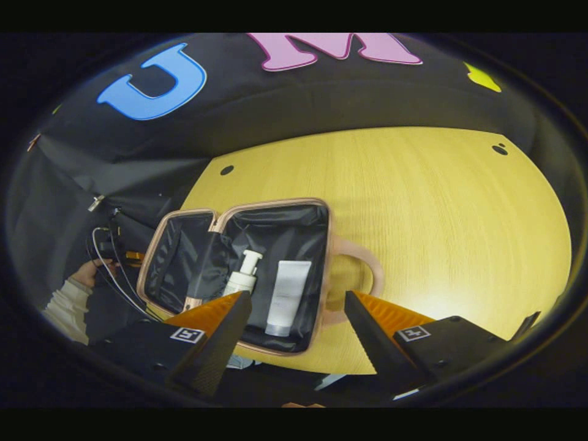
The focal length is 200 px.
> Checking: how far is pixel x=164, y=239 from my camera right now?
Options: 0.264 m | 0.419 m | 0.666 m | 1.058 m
0.419 m
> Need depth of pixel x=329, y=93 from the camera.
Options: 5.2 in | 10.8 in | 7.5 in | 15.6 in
15.6 in
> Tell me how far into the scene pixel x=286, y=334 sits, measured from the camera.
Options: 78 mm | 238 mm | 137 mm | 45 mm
238 mm
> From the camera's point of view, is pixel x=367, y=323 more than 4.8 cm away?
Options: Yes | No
Yes
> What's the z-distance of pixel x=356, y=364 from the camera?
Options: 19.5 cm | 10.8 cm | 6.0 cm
19.5 cm
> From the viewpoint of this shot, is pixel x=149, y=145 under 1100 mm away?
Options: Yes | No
Yes
